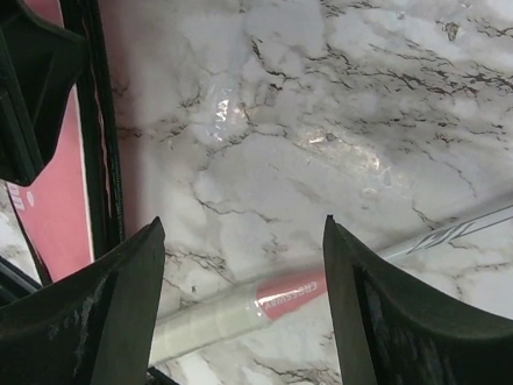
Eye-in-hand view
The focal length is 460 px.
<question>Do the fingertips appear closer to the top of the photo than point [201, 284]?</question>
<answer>yes</answer>
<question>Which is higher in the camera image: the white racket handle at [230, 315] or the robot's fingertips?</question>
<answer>the robot's fingertips</answer>
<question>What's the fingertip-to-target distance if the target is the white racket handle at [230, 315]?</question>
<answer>12.1 centimeters</answer>
